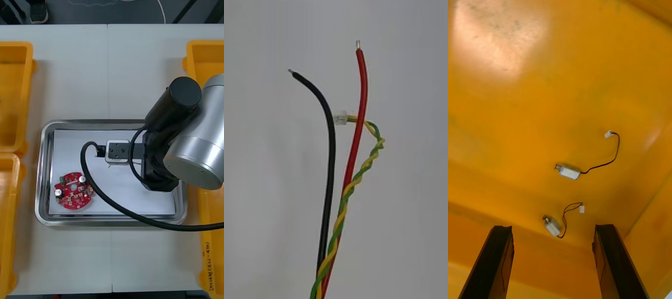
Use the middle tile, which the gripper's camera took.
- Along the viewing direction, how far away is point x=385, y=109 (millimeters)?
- 180 mm
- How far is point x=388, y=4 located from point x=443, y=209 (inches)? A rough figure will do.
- 4 in
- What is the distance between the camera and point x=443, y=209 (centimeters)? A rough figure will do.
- 19 cm
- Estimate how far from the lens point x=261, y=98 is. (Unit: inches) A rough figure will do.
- 7 in
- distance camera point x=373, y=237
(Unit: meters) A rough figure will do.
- 0.18 m
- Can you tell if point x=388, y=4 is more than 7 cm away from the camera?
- yes
